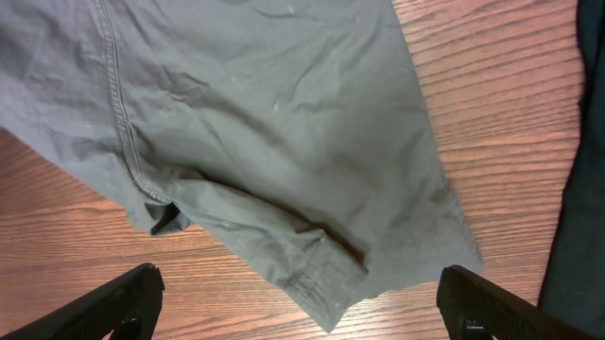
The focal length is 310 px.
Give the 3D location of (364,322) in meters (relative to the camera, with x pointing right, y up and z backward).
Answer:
(0.071, -0.170, -0.337)

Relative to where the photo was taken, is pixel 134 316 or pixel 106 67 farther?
pixel 106 67

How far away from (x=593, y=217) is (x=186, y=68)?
40.6cm

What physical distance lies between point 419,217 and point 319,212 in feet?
0.323

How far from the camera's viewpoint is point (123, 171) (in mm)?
317

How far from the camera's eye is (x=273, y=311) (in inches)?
13.96

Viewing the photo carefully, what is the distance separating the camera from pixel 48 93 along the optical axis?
32.7 centimetres

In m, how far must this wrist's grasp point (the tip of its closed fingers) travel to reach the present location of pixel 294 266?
0.254

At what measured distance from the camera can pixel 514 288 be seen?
30.0 centimetres

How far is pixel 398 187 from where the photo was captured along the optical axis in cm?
30.0

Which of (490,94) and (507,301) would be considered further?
(490,94)

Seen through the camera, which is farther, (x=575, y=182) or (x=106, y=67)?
(x=106, y=67)

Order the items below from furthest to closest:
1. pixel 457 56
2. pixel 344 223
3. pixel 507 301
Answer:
1. pixel 344 223
2. pixel 457 56
3. pixel 507 301

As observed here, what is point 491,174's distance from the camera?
0.925 ft

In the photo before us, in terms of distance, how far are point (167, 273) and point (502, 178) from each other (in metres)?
0.377

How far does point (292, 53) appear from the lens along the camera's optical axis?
0.292 metres

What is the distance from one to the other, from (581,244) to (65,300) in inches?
23.52

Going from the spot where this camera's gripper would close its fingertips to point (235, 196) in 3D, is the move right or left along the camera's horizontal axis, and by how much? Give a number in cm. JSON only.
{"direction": "left", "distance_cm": 6.7}

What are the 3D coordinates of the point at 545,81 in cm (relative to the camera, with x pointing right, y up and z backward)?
(21.0, 7.4, -25.9)

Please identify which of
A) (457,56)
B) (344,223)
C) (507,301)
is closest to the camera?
(507,301)

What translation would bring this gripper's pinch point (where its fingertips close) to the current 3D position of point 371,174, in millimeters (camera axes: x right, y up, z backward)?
(71, 29, -207)

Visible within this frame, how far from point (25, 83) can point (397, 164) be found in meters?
0.398

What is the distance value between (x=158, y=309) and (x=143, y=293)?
1.2 cm

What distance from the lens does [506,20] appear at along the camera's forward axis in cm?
25.5

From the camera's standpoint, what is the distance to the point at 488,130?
275 mm

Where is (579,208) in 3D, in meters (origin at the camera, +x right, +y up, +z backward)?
(0.249, -0.035, -0.270)

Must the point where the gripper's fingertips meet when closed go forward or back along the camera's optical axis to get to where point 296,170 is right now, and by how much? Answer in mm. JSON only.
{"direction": "forward", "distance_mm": 220}
